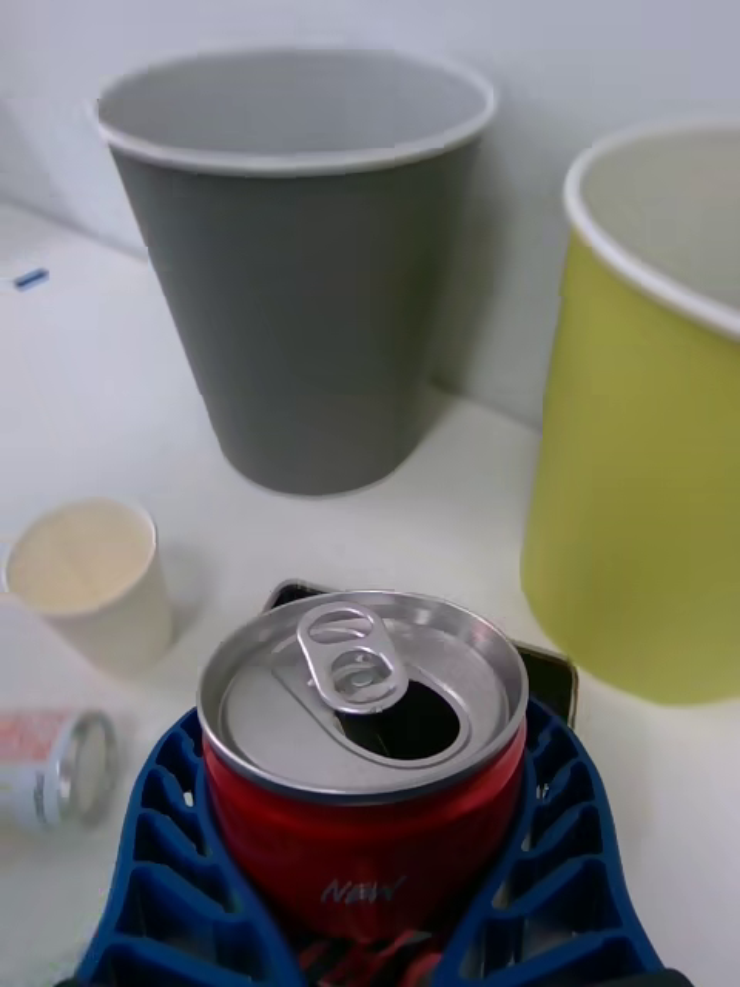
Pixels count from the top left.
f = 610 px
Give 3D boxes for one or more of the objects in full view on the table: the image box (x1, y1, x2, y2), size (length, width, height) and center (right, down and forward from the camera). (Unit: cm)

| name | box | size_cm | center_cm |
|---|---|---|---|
| white paper cup | [5, 498, 173, 675] | [7.1, 6.5, 8.6] | [-13.8, 5.6, 31.9] |

